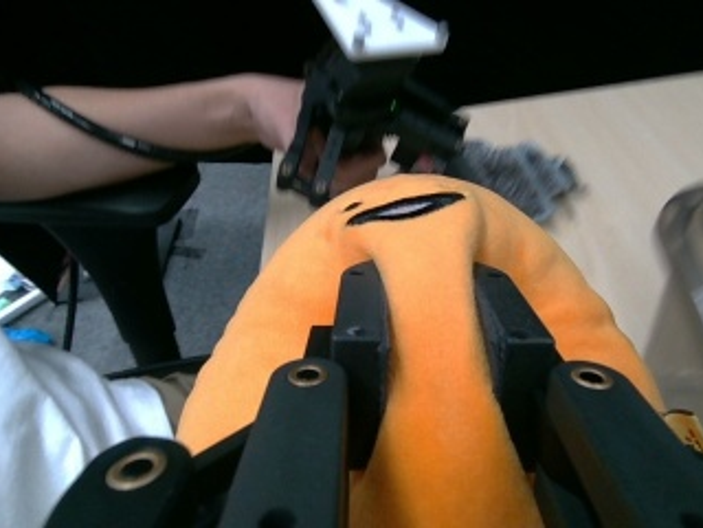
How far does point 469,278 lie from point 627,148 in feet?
1.398

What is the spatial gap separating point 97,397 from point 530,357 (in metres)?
0.409

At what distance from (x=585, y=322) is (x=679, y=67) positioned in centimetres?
123.5

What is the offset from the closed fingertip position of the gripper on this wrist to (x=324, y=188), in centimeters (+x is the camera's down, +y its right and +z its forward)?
(-5.1, -3.0, 17.2)

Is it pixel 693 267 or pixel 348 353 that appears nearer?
pixel 348 353

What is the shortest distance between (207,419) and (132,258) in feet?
1.456

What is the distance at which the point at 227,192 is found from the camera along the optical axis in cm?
164.8

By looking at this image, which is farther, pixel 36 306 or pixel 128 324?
pixel 36 306

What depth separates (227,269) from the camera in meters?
1.390

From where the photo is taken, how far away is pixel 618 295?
32.7 centimetres

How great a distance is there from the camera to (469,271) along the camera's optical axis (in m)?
0.106

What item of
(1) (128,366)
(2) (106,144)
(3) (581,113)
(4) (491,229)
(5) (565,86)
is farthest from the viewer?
(1) (128,366)

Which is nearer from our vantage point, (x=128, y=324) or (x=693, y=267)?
(x=693, y=267)

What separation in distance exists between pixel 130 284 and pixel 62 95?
202mm

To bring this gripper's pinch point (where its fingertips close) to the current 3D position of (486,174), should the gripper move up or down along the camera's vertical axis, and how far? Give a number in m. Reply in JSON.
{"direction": "up", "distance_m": 0.077}

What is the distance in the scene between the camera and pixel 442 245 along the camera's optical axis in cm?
11.4

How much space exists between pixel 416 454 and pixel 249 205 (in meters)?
1.558

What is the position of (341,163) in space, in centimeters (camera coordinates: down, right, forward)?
(-6.8, -0.6, 32.7)

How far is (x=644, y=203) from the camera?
0.386 meters

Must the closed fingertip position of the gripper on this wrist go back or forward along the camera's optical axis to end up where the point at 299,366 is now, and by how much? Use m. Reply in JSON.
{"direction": "back", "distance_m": 0.037}

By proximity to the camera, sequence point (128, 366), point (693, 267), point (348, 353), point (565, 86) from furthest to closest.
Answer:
point (128, 366), point (565, 86), point (693, 267), point (348, 353)

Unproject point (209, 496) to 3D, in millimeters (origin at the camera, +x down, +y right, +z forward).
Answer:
(32, -19, 67)

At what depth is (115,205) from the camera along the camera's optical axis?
1.323ft

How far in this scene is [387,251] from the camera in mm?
115

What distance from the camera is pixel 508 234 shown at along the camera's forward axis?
0.139 metres

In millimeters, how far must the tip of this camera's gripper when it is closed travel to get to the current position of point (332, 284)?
22

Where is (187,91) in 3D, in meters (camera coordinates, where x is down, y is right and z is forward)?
(-0.136, -0.129, 0.382)
